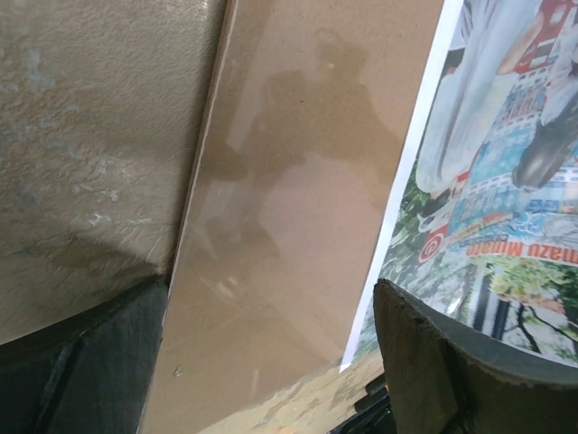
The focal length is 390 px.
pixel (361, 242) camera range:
0.22 m.
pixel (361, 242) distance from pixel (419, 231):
0.06 m.
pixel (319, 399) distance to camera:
0.38 m.
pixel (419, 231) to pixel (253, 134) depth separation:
0.12 m.
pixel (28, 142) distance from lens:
0.09 m.
